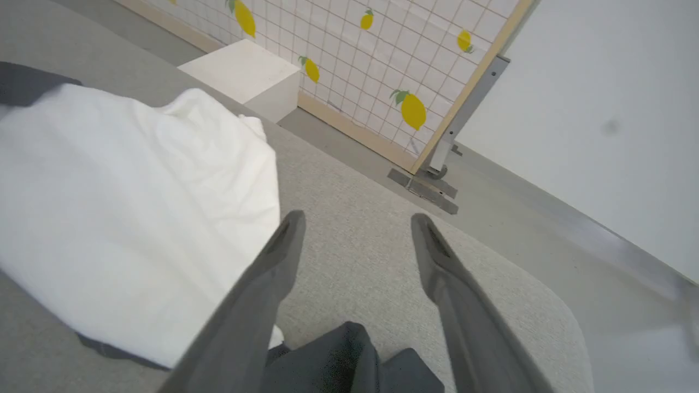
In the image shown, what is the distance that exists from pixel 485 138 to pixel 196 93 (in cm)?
88.7

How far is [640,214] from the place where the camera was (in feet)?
2.72

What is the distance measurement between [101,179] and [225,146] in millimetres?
115

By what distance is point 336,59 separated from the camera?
2.535 ft

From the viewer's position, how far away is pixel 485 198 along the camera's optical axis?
3.092 ft

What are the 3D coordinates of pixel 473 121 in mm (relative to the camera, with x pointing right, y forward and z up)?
(414, 897, 253)

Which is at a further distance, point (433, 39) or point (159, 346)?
point (433, 39)

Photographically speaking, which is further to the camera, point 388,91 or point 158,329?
point 388,91

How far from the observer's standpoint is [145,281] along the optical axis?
0.670ft

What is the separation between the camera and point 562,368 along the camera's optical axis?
0.26m

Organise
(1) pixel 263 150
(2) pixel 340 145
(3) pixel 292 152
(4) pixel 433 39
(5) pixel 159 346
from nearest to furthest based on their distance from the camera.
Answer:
(5) pixel 159 346
(1) pixel 263 150
(3) pixel 292 152
(4) pixel 433 39
(2) pixel 340 145

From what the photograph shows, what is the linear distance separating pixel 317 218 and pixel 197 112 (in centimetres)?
18.5

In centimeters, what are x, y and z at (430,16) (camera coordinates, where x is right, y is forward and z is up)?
(18.2, 59.2, 40.4)

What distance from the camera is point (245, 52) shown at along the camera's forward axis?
0.83 meters

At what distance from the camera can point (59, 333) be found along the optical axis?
177 mm

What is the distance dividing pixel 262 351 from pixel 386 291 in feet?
0.68

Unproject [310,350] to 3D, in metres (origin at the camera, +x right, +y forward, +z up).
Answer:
(-0.030, 0.209, -0.120)

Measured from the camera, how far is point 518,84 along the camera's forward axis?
2.508 ft

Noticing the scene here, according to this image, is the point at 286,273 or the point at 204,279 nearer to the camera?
the point at 286,273

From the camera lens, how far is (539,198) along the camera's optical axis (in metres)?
0.97

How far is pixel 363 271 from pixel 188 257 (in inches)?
6.17

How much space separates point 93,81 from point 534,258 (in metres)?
1.11

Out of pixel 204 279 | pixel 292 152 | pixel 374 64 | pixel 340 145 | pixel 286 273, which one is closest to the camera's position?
pixel 286 273
